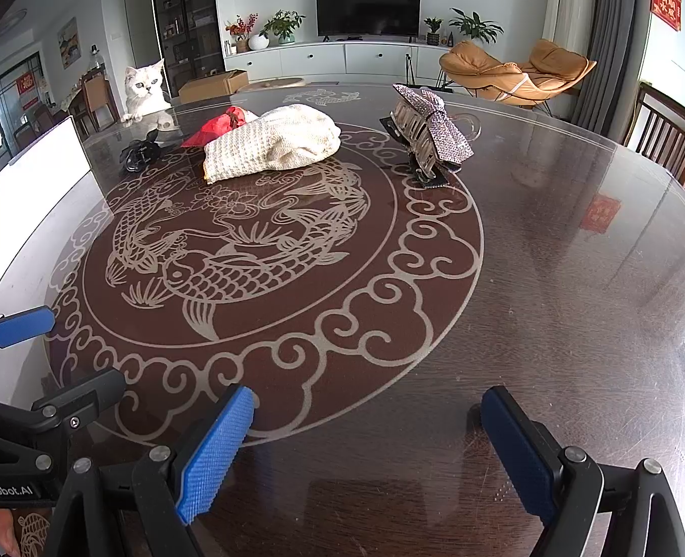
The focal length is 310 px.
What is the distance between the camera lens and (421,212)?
18.5 centimetres

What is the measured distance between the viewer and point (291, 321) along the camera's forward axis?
0.448ft

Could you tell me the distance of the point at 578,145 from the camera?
290mm

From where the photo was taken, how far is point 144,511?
43mm

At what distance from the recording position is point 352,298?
143mm

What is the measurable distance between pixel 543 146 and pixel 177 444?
0.39 meters

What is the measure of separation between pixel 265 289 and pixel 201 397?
0.06 meters

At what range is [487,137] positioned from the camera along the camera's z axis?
0.897ft

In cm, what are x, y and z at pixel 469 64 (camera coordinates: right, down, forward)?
(73.6, -133.6, 144.5)

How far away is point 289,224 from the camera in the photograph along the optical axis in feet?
0.60

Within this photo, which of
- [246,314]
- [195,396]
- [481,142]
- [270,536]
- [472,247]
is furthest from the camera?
[481,142]

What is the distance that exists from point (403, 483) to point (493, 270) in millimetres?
114

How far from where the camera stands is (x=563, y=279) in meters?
0.14

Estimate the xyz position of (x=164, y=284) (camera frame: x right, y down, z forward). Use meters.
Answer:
(-0.103, 0.001, 0.158)

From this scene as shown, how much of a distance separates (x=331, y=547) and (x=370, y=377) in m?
0.07

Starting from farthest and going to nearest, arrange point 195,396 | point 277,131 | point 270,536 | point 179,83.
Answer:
point 179,83 > point 277,131 > point 195,396 > point 270,536

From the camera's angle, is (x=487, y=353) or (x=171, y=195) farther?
(x=171, y=195)

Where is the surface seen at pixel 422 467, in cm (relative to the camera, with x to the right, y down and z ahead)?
(2.7, 6.6, 9.1)

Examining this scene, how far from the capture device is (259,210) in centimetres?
19.5

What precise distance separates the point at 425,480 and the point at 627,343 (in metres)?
0.14

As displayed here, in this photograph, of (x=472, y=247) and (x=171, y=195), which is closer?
(x=472, y=247)

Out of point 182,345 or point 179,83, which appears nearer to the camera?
point 182,345
